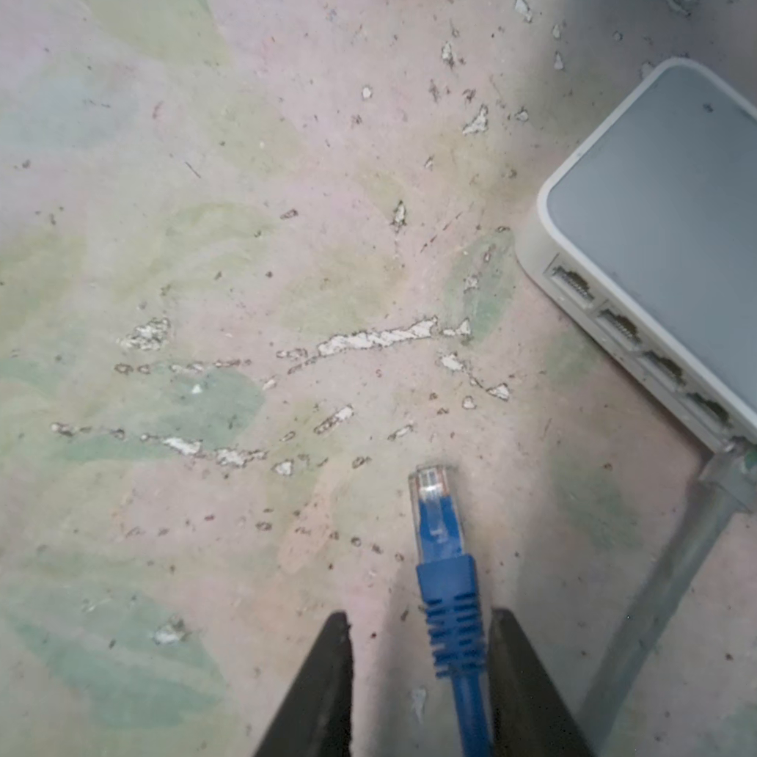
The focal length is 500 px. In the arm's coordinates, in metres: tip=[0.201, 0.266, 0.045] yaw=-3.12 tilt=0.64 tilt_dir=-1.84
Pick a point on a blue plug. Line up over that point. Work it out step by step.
Blue plug: pixel (439, 526)
Going straight down, the gripper lands at: (378, 582)
Gap right in the picture ≈ 0.011 m
Gap up in the picture ≈ 0.015 m
Picture right, in the arm's axes = (cos(yaw), sin(yaw)) = (cos(-3.12), sin(-3.12)) = (-1.000, -0.022)
Picture up, in the arm's axes = (-sin(yaw), cos(yaw)) = (0.022, -1.000)
Move = gap right · picture right + gap up · picture up = 0.011 · (-1.000, -0.022) + 0.015 · (0.022, -1.000) = (-0.011, -0.015) m
New position = tip + move = (0.201, 0.266) + (-0.011, -0.015) = (0.190, 0.251) m
Length of the move = √((-0.011)² + (-0.015)²) = 0.019 m
Already lined up (within 0.02 m)? 0.019 < 0.02, so yes
